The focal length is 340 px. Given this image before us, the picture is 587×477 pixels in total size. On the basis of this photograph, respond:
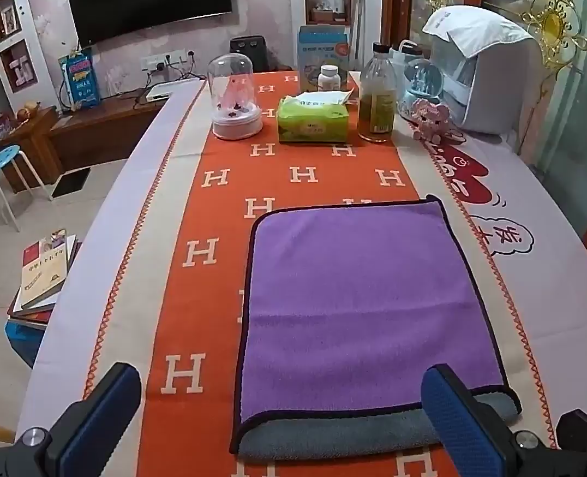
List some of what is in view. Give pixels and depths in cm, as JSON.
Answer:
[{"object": "worktop", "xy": [192, 448], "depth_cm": 26.5}]

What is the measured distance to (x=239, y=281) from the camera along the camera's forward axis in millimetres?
410

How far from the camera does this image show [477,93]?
0.62m

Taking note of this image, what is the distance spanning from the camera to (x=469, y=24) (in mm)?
552

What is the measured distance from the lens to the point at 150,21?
1747 millimetres

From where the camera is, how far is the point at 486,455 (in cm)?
6.1

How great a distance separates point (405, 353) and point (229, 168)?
428mm

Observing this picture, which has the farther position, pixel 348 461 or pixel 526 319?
pixel 526 319

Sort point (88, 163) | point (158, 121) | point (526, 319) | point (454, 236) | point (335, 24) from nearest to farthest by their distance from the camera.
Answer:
point (526, 319) < point (454, 236) < point (158, 121) < point (335, 24) < point (88, 163)

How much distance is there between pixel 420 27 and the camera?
1.35m

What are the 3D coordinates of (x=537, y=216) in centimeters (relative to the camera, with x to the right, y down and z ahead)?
(45.3, -5.2, 50.4)

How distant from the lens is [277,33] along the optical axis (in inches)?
76.77

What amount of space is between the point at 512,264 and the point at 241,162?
1.605 feet

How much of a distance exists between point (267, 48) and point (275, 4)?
33.1 centimetres

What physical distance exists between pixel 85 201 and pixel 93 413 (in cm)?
218.1

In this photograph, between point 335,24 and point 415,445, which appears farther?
point 335,24

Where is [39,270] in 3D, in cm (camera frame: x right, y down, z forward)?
(-63.5, 6.4, 66.4)

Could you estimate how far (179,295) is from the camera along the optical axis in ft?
1.30
